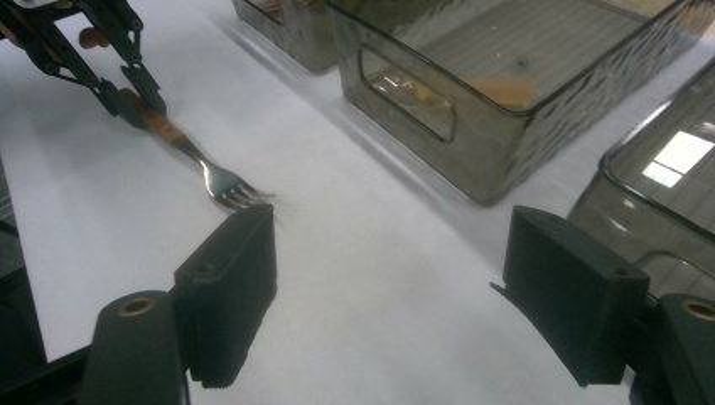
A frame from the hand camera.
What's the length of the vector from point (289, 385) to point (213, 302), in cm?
13.2 cm
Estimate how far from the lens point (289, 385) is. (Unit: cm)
17.7 cm
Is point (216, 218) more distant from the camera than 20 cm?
yes
